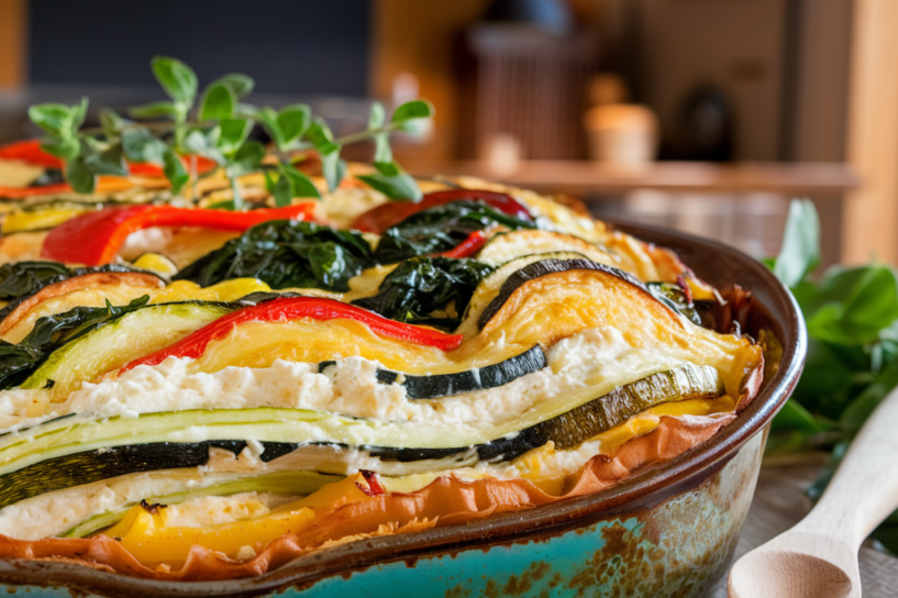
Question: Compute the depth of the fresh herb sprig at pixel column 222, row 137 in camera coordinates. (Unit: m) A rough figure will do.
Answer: 0.37 meters

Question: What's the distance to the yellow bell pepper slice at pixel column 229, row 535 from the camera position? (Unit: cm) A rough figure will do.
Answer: 27 centimeters

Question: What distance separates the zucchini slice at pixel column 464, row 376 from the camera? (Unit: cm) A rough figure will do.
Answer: 28 centimeters

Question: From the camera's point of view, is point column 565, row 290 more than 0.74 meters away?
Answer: nope

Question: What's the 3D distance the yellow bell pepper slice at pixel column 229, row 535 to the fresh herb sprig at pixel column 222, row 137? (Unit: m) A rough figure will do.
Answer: 0.13 meters

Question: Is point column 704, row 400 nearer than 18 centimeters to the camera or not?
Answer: nope

